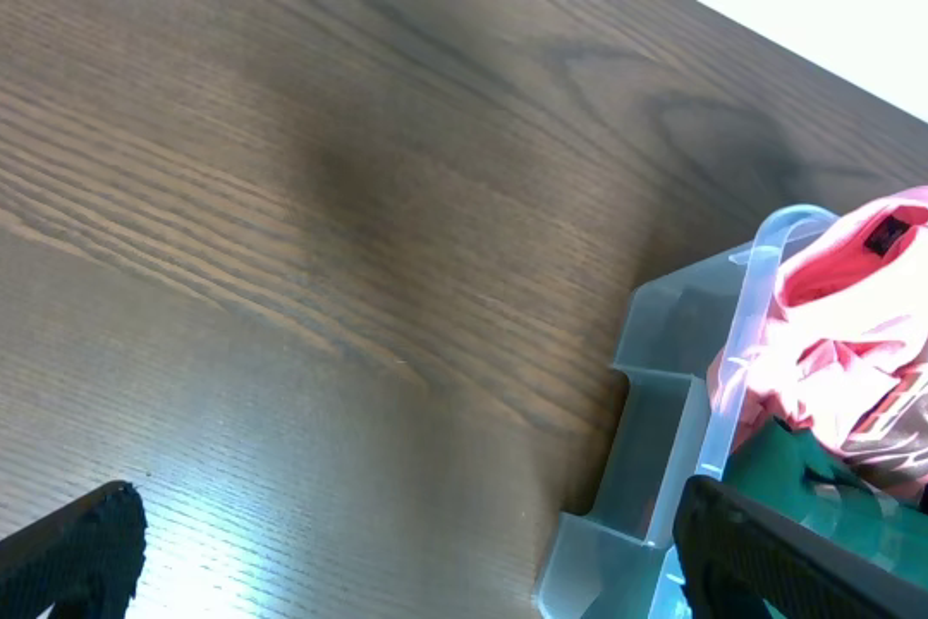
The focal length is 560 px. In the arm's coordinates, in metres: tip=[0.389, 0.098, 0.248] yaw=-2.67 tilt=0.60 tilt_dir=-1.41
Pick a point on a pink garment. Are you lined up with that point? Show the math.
Pink garment: at (858, 301)
Spot straight below the gripper: (306, 411)
Offset right in the image ~ 0.230 m
Offset up in the image ~ 0.057 m
Image right, in the arm's axes = (cos(yaw), sin(yaw)) = (cos(-2.67), sin(-2.67)) = (-0.891, -0.454)
Image up, in the arm's axes = (-sin(yaw), cos(yaw)) = (0.454, -0.891)
Move = offset right * image right + offset up * image up = 0.230 * (-0.891, -0.454) + 0.057 * (0.454, -0.891) = (-0.179, -0.155) m
Goal = tip + move = (0.389, 0.098) + (-0.179, -0.155) = (0.210, -0.057) m
Length of the move = sqrt((-0.179)**2 + (-0.155)**2) = 0.237 m
Lined up (within 0.02 m)? 0.237 >= 0.02, so no
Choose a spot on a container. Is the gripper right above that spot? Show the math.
Container: at (612, 576)
Spot straight below the gripper: (306, 411)
Offset right in the image ~ 0.164 m
Offset up in the image ~ -0.086 m
Image right, in the arm's axes = (cos(yaw), sin(yaw)) = (cos(-2.67), sin(-2.67)) = (-0.891, -0.454)
Image up, in the arm's axes = (-sin(yaw), cos(yaw)) = (0.454, -0.891)
Move = offset right * image right + offset up * image up = 0.164 * (-0.891, -0.454) + (-0.086) * (0.454, -0.891) = (-0.185, 0.002) m
Goal = tip + move = (0.389, 0.098) + (-0.185, 0.002) = (0.204, 0.100) m
Length of the move = sqrt((-0.185)**2 + 0.002**2) = 0.185 m
Lined up (within 0.02 m)? 0.185 >= 0.02, so no
